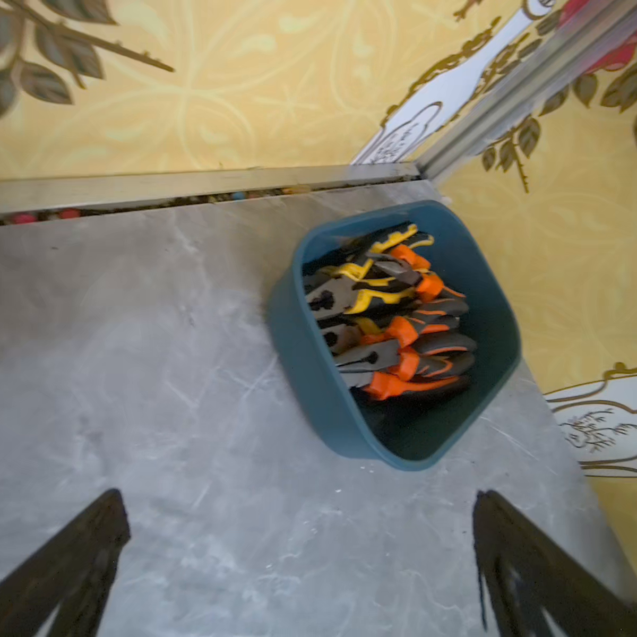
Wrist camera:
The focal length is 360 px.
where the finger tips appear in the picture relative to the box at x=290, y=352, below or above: Below
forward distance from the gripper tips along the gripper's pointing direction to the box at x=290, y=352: 14.7 cm
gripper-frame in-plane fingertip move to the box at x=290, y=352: Left 0.4 cm; down 5.1 cm
